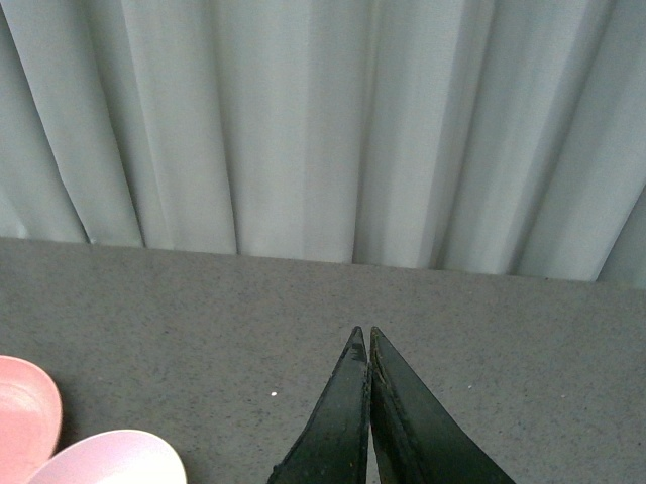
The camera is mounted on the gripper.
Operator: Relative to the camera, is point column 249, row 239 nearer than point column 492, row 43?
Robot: No.
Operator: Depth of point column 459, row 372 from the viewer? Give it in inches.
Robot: Approx. 17.1 inches.
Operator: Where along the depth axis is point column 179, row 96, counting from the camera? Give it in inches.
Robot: Approx. 18.3 inches.
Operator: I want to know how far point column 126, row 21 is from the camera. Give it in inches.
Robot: Approx. 16.4 inches.
